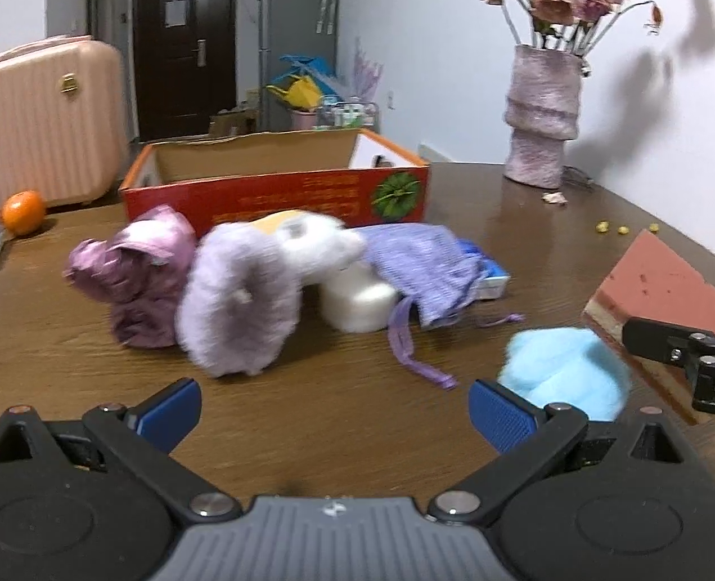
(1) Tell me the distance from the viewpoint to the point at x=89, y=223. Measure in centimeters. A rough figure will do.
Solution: Somewhere near 45 centimeters.
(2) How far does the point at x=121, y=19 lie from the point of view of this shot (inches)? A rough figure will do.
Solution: 121 inches, roughly.
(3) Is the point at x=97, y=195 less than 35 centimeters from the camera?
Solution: Nope
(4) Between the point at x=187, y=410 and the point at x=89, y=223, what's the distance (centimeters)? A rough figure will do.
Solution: Approximately 45 centimeters.
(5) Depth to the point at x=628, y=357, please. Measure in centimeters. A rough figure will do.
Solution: About 18 centimeters.
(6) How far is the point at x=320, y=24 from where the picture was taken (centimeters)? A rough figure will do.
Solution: The camera is 256 centimeters from the point at x=320, y=24.
